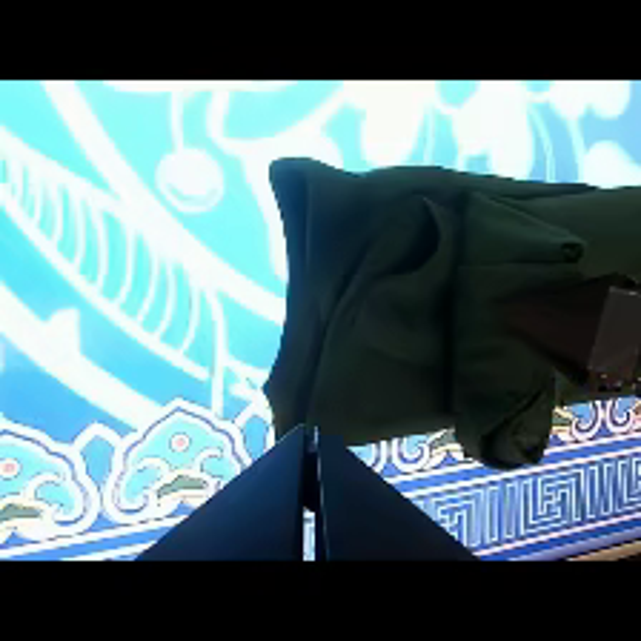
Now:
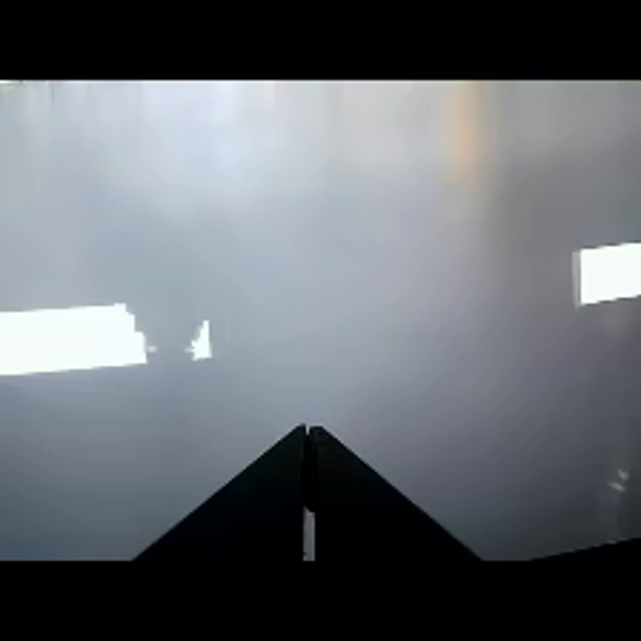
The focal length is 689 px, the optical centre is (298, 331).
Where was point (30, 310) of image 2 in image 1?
out of view
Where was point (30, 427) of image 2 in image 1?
out of view
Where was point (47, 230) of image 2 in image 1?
out of view
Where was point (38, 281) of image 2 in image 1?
out of view
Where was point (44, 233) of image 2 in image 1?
out of view
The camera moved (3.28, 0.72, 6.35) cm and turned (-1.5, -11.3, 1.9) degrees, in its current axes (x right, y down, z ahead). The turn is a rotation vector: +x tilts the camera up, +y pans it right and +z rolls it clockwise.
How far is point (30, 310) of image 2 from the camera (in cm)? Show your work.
Match in image 1: out of view, so can't triangulate
Depth ≈ 36.0 cm
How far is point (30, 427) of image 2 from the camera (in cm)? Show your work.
Match in image 1: out of view, so can't triangulate
Depth ≈ 37.4 cm
